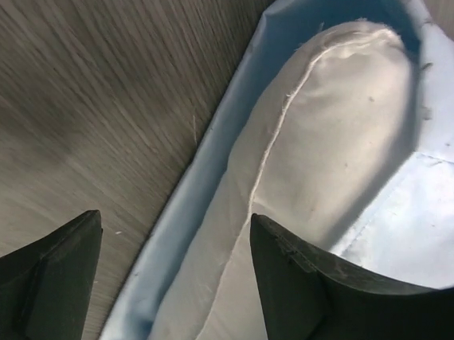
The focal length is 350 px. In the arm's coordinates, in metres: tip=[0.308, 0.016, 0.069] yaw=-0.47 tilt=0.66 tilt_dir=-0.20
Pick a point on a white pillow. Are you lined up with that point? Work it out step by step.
White pillow: at (324, 145)
Going straight down, the gripper lands at: (112, 153)
Offset right in the picture ≈ 0.059 m
Offset up in the picture ≈ 0.027 m
Picture right, in the arm's axes = (cos(yaw), sin(yaw)) = (cos(-0.47), sin(-0.47)) = (0.892, -0.453)
Picture up, in the arm's axes = (-sin(yaw), cos(yaw)) = (0.453, 0.892)
Move = offset right · picture right + offset up · picture up = 0.059 · (0.892, -0.453) + 0.027 · (0.453, 0.892) = (0.065, -0.003) m
New position = tip + move = (0.308, 0.016) + (0.065, -0.003) = (0.373, 0.013) m
Length of the move = √(0.065² + (-0.003)²) = 0.065 m
Lined up (within 0.02 m)? 0.065 ≥ 0.02, so no
